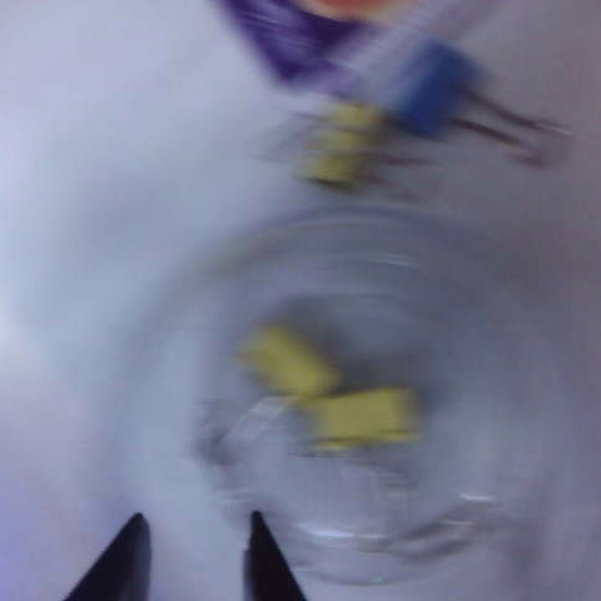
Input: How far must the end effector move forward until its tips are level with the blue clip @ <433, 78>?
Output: 0.126 meters
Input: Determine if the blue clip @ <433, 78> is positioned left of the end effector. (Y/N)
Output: N
